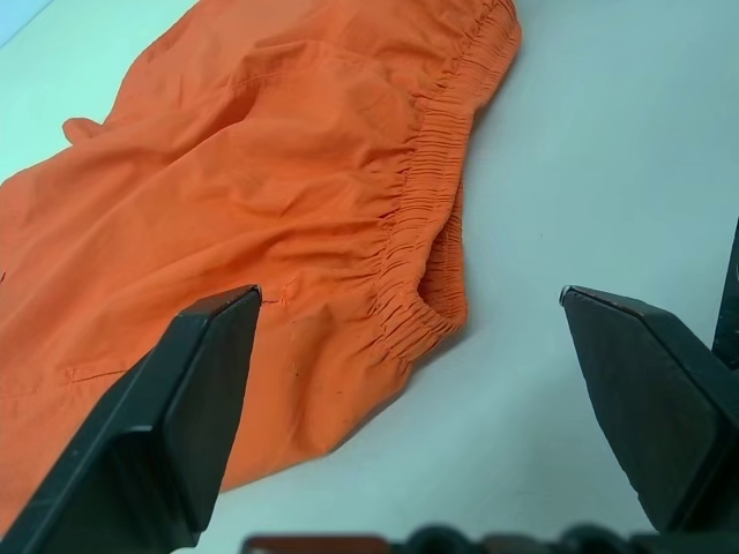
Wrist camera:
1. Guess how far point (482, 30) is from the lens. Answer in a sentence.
Point (482, 30) appears at a camera distance of 23.4 cm.
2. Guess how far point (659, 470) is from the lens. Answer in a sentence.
Point (659, 470) appears at a camera distance of 7.0 cm.
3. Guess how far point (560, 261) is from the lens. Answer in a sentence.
Point (560, 261) appears at a camera distance of 18.1 cm.
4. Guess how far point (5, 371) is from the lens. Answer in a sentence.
Point (5, 371) appears at a camera distance of 24.8 cm.
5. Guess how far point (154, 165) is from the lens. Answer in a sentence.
Point (154, 165) appears at a camera distance of 27.8 cm.
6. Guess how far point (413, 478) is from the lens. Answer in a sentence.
Point (413, 478) appears at a camera distance of 16.2 cm.
